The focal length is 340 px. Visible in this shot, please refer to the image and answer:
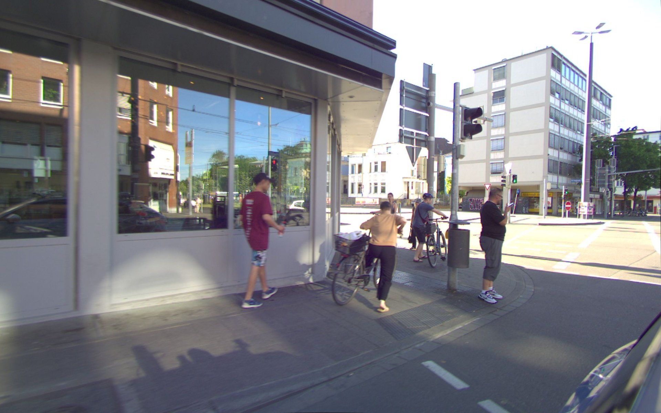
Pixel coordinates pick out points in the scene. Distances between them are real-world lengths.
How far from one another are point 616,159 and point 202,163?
150ft

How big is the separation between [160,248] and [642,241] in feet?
54.8

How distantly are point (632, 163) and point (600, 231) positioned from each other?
42870mm

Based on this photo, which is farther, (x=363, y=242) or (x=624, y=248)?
(x=624, y=248)

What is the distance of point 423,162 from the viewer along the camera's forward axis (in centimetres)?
1302

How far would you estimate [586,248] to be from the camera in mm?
11419

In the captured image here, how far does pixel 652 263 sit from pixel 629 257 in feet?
3.13

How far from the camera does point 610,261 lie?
8.95 metres

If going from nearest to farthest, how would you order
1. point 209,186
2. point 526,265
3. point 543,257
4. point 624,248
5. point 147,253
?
point 147,253, point 526,265, point 543,257, point 624,248, point 209,186

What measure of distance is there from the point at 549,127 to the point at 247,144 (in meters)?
40.8

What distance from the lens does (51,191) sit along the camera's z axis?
9.78 m

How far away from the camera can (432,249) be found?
7.92 meters

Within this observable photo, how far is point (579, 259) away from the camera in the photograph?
30.1ft

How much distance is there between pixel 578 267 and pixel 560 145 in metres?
42.5

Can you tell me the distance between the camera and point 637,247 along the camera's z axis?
11.2 metres

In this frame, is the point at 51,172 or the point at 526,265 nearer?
the point at 526,265

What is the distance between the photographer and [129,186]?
1215cm

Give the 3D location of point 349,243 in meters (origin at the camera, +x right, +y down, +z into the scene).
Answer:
(0.31, 0.51, 4.46)

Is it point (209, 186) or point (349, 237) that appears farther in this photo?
point (209, 186)

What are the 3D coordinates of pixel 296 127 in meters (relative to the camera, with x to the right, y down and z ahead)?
(-0.53, -1.31, 6.21)

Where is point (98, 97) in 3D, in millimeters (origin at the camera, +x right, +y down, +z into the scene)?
(-2601, -1159, 3905)

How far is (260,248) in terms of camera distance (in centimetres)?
446

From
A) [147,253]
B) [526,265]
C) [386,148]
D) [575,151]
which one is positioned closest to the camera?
[147,253]
